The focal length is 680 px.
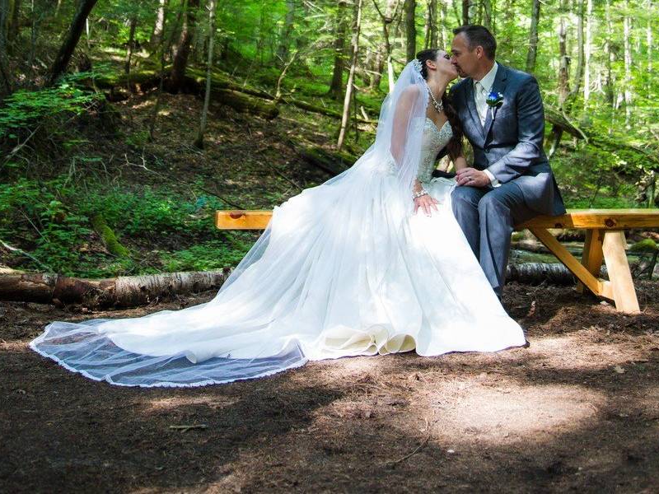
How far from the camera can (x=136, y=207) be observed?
7.57 meters

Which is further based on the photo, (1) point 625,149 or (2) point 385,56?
(2) point 385,56

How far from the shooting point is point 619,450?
2.23 m

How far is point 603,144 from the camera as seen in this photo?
1005cm

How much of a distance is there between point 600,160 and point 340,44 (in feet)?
18.5

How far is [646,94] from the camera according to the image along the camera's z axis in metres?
11.6

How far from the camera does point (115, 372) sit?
318cm

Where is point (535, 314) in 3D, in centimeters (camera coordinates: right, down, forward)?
(135, 44, 450)

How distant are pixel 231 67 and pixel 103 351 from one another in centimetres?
1176

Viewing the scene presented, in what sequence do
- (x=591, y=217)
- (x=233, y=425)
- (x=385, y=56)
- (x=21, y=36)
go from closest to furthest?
(x=233, y=425) → (x=591, y=217) → (x=21, y=36) → (x=385, y=56)

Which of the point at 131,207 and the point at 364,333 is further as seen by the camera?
the point at 131,207

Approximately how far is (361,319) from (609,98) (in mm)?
17996

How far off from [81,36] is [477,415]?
11.1 m

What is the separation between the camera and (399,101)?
4158 millimetres

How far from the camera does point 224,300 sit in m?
4.06

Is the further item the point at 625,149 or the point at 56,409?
the point at 625,149

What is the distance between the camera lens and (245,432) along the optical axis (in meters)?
2.45

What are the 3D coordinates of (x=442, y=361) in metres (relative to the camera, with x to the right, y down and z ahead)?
(0.57, 0.57, 3.43)

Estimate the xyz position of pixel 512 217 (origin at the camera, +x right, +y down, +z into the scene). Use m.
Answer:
(1.13, -0.18, 4.20)

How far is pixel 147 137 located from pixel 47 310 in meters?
6.28

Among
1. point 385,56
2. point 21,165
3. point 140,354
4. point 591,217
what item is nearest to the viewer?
point 140,354

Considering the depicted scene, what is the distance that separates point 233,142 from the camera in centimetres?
1149

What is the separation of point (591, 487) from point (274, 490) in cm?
92
